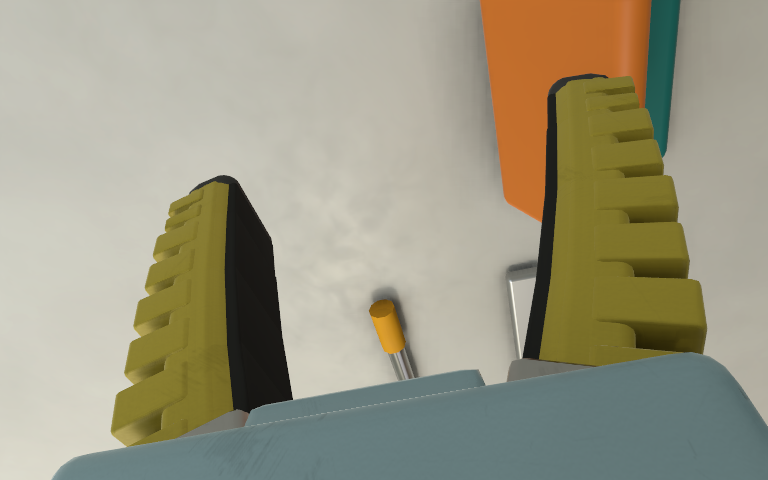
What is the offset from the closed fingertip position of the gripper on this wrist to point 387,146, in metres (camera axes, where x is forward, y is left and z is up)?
(0.192, 0.001, 0.046)

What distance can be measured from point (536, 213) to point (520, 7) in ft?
0.389

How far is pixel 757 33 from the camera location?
29.1 cm

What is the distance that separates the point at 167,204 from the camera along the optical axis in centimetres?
35.7

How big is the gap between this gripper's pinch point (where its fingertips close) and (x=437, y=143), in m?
0.200

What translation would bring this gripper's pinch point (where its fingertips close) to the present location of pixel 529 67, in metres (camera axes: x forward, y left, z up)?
(0.102, -0.070, 0.068)

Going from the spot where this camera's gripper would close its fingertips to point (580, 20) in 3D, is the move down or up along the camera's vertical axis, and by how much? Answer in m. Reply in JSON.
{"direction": "up", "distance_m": 0.073}

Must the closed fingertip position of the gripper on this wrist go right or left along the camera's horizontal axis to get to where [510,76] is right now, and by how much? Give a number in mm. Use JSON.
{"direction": "right", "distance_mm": 65}

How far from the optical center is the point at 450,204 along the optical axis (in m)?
0.359

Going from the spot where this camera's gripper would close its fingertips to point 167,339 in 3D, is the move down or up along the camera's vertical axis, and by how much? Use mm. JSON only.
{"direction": "down", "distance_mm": 37}

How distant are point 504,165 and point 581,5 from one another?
0.117 meters

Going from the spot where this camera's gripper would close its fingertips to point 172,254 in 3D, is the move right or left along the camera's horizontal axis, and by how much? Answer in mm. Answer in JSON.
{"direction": "left", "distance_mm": 54}

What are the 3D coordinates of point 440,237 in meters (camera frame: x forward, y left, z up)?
(0.376, -0.044, 0.002)

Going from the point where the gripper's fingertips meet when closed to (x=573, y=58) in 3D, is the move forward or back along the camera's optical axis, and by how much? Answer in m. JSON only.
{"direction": "forward", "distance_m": 0.073}

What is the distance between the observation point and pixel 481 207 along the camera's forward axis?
36.0 cm

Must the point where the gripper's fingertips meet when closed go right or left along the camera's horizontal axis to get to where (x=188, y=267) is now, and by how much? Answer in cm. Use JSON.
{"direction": "left", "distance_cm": 4.6}

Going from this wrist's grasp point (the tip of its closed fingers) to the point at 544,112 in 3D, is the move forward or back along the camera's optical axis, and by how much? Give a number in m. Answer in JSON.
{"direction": "forward", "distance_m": 0.107}

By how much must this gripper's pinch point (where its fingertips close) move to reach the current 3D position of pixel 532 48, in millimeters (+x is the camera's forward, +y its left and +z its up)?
(94, -69, 75)

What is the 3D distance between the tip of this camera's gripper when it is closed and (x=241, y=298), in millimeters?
59

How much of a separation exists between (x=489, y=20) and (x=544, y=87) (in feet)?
0.161
